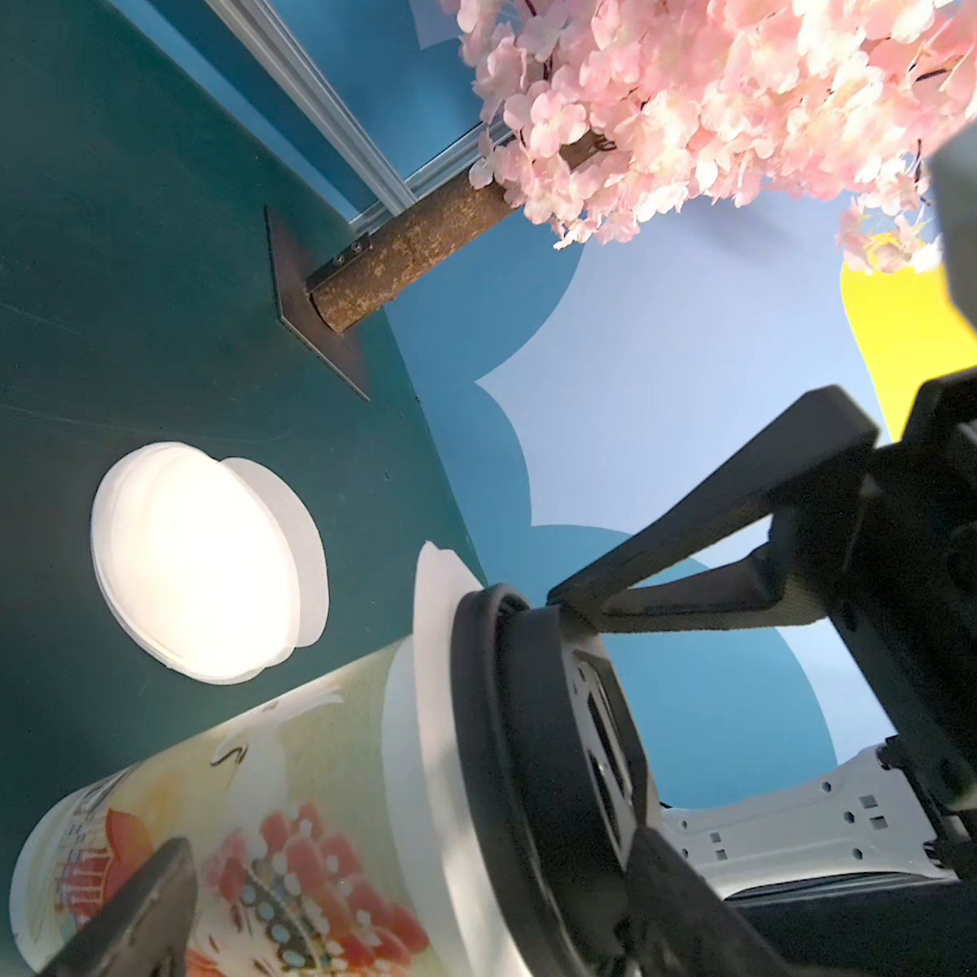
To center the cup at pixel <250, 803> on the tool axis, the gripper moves 3.7 cm to the left and 2.1 cm down.
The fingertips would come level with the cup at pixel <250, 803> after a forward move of 2.1 cm.
